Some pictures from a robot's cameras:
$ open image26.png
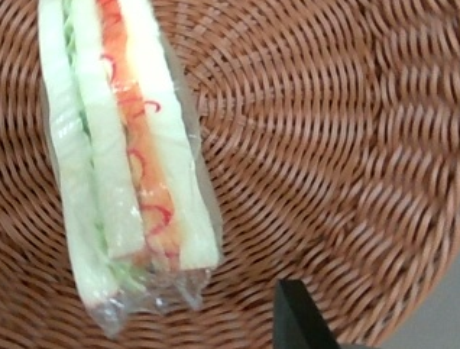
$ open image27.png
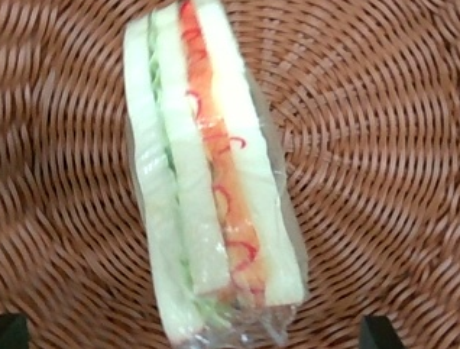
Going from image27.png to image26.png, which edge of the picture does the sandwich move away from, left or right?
right
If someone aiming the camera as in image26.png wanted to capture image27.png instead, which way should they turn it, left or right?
left
